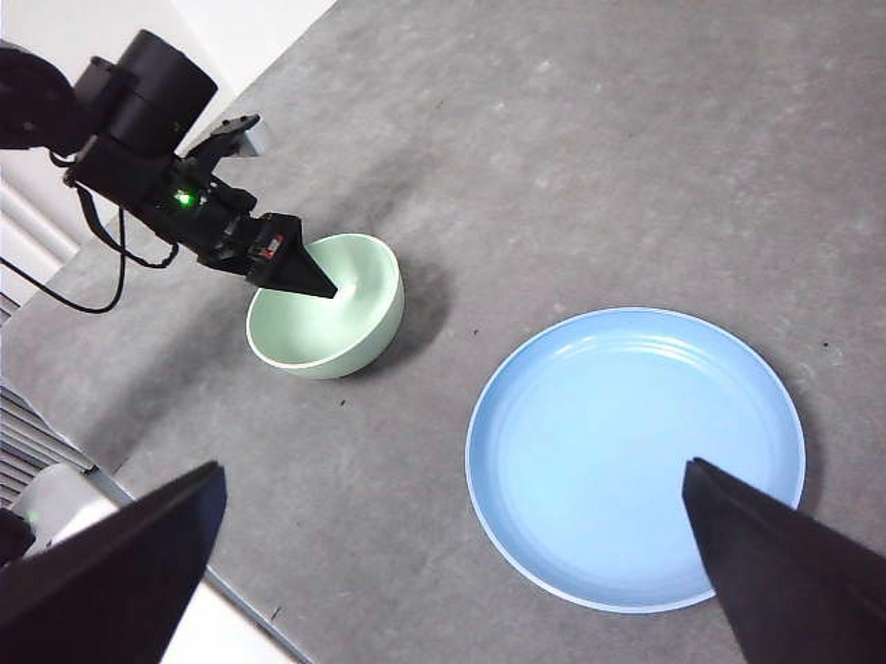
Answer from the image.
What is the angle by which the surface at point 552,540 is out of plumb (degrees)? 83
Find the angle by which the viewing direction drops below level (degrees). 50
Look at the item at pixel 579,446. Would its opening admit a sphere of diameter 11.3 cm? yep
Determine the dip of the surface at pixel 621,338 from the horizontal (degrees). 29
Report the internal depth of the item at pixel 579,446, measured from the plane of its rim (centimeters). 1.8
